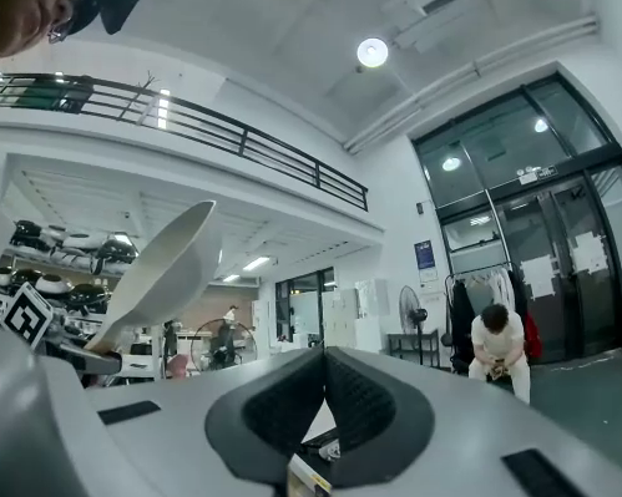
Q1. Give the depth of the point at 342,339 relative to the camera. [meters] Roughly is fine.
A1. 3.54 m

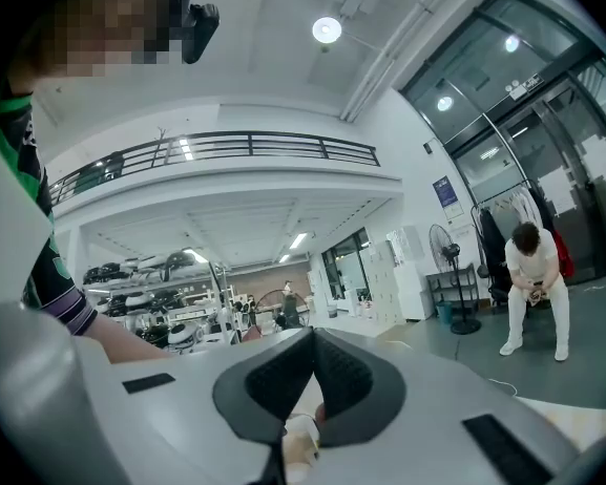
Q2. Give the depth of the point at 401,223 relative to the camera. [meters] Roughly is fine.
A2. 3.05 m

